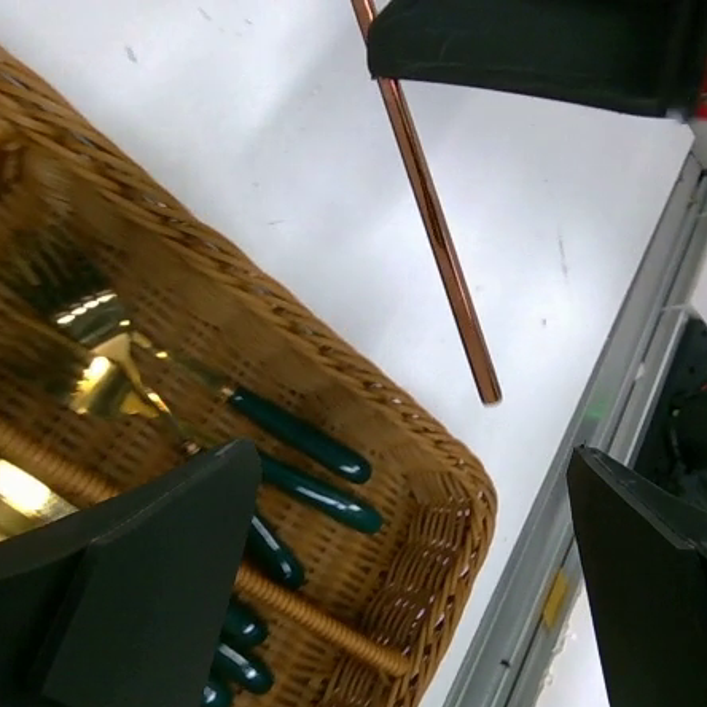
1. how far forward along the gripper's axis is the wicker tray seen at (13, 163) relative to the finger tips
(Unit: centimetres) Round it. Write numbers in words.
Thirteen centimetres.
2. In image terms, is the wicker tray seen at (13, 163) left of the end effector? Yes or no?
Yes.
